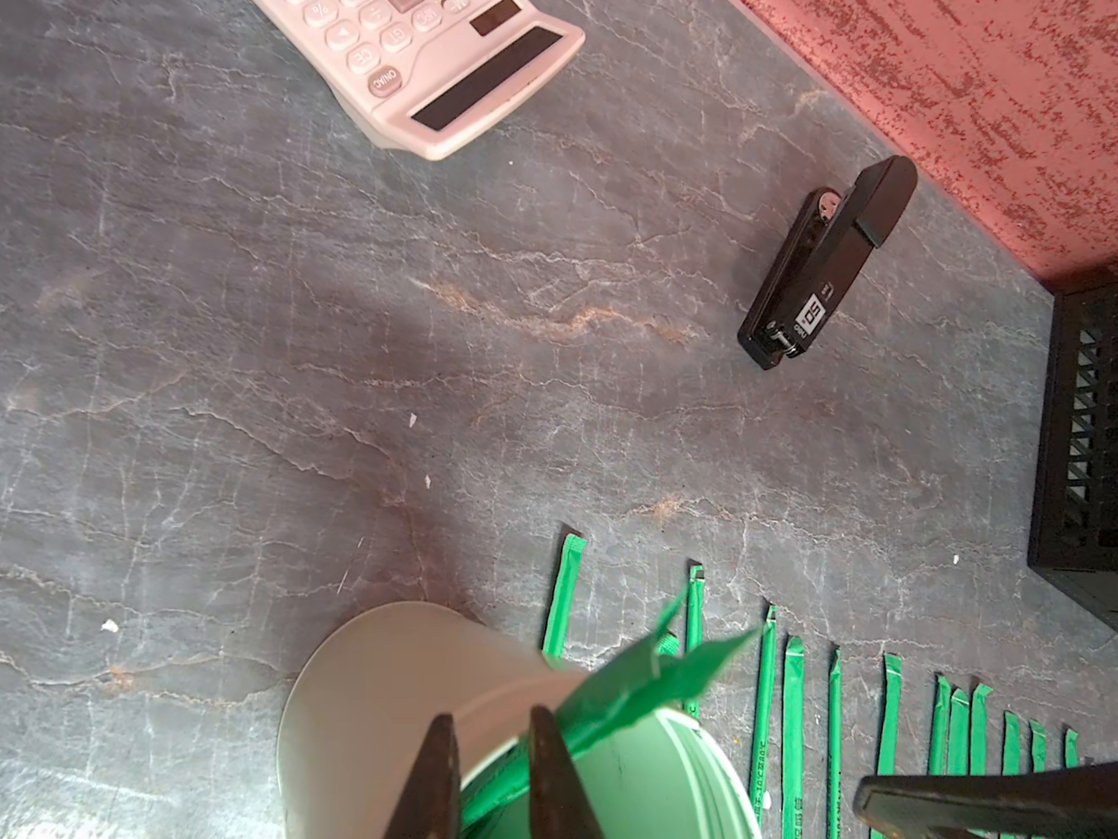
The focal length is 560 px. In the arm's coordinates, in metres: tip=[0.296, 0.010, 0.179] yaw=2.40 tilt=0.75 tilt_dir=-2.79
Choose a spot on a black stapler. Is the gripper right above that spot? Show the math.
Black stapler: pixel (841, 225)
Where the gripper would land: (344, 611)
Offset right in the image ≈ 0.293 m
Offset up in the image ≈ 0.209 m
Image right, in the arm's axes = (cos(yaw), sin(yaw)) = (cos(2.40), sin(2.40)) = (-0.737, 0.675)
Image up, in the arm's axes = (-sin(yaw), cos(yaw)) = (-0.675, -0.737)
Move = offset right × image right + offset up × image up = 0.293 × (-0.737, 0.675) + 0.209 × (-0.675, -0.737) = (-0.357, 0.044) m
New position = tip + move = (0.296, 0.010) + (-0.357, 0.044) = (-0.061, 0.054) m
Length of the move = √((-0.357)² + 0.044²) = 0.360 m
Lined up (within 0.02 m)? 0.360 ≥ 0.02, so no
